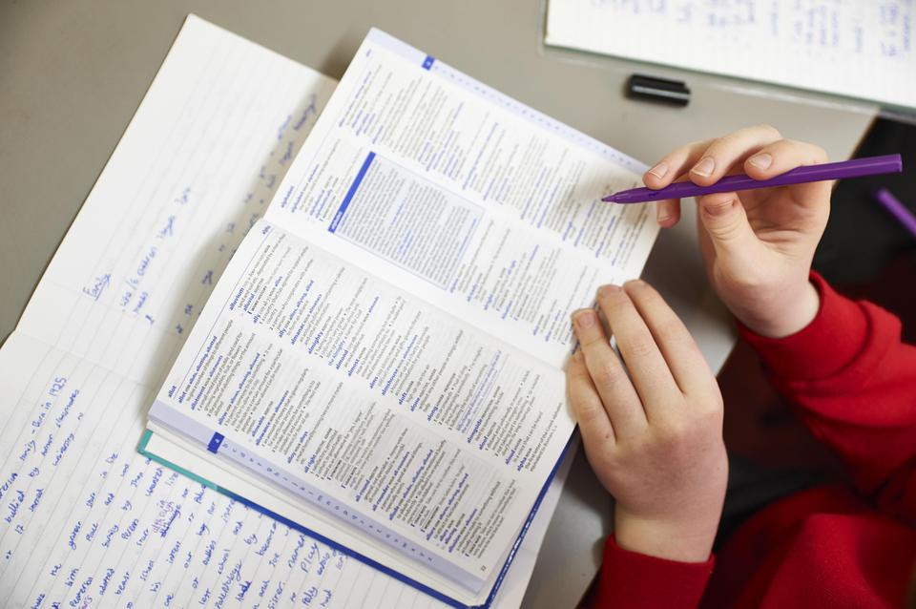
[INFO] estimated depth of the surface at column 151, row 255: 44.5 cm
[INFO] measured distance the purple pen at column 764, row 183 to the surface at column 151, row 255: 31.6 cm
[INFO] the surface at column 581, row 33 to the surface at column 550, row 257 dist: 13.7 cm
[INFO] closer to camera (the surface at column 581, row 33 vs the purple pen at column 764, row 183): the purple pen at column 764, row 183
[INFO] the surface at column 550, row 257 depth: 45.0 cm
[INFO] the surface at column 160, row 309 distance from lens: 44.2 cm
